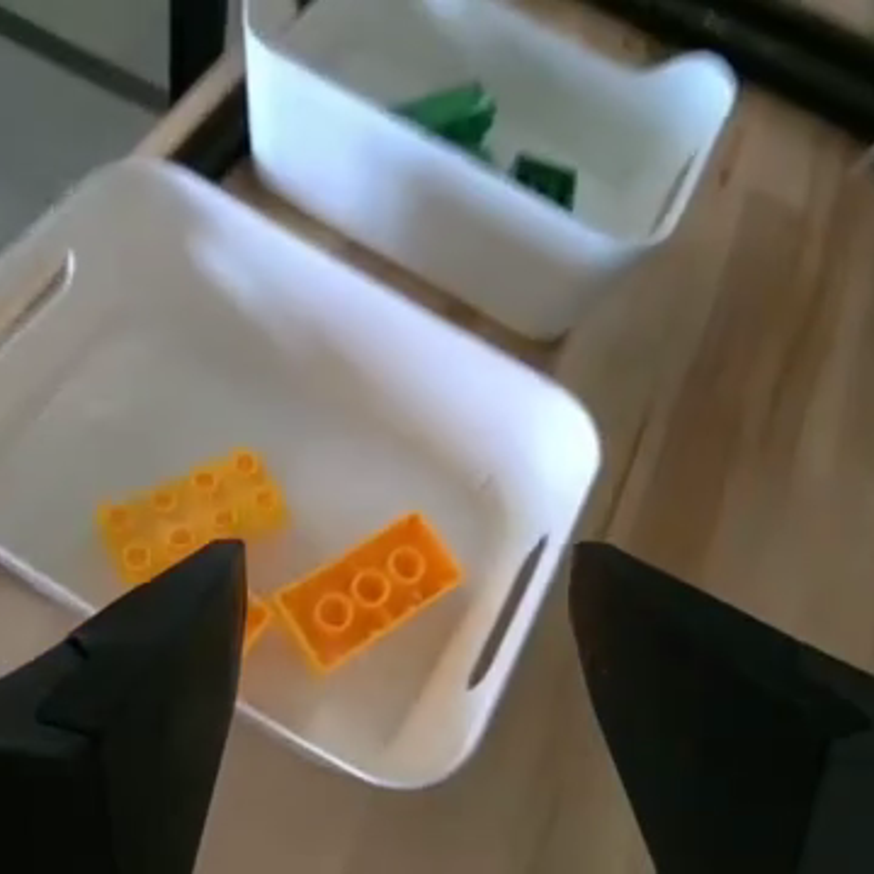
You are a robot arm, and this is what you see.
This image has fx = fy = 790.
Question: The orange-yellow block at pixel (379, 583) is the target. How far do I shift sideways and vertically to align?
[a] 0.0 cm to the left / 8.5 cm down
[b] 0.0 cm to the left / 8.5 cm up
Answer: a

Question: What's the along-axis gap between the gripper tips and the orange-yellow block at pixel (379, 583)?
[a] 14.8 cm
[b] 27.6 cm
[c] 4.2 cm
[d] 7.9 cm
Answer: a

